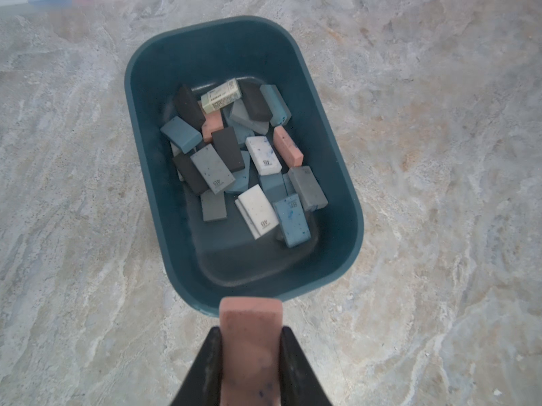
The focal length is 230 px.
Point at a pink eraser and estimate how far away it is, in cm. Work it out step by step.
Position in the image: (284, 144)
Opposite edges: (273, 129), (299, 165)
Apparent size = √((299 − 273)² + (165 − 129)²) = 44 px
True size ≈ 4.6 cm
Distance from the camera = focal length × true size ÷ apparent size = 230 × 4.6 ÷ 44 = 24.0 cm
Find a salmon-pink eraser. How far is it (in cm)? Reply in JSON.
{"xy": [214, 124], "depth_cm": 25.5}
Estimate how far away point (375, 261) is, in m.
0.248
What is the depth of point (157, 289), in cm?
23.0
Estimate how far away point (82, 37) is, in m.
0.281
